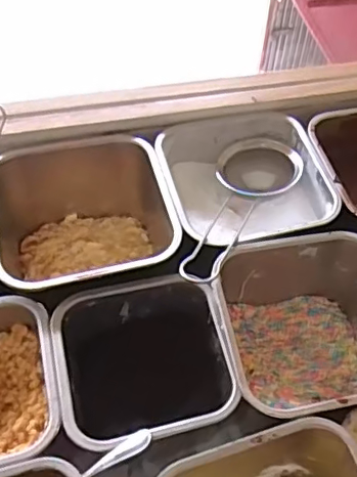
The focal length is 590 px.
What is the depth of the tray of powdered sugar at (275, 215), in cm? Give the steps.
Opposite edges: (171, 193), (320, 161)
Actual span ~ 13.7 cm
Apparent span = sqrt((320 - 171)**2 + (193 - 161)**2) = 152 px
Depth = focal length * actual span / apparent span = 590 * 13.7 / 152 = 53.2 cm
